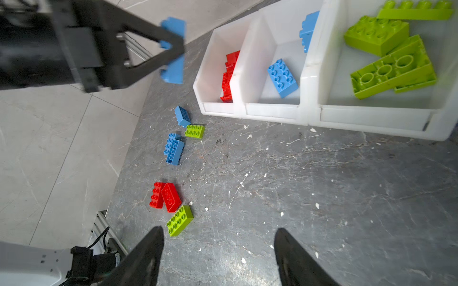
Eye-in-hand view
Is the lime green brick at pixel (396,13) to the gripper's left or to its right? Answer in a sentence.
For alignment with the lime green brick at pixel (396,13), the direction of travel is right.
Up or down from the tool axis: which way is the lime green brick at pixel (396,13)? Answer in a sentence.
For pointing at the lime green brick at pixel (396,13), the required vertical shift in the tool frame is up.
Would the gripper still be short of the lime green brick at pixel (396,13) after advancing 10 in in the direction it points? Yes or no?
No.
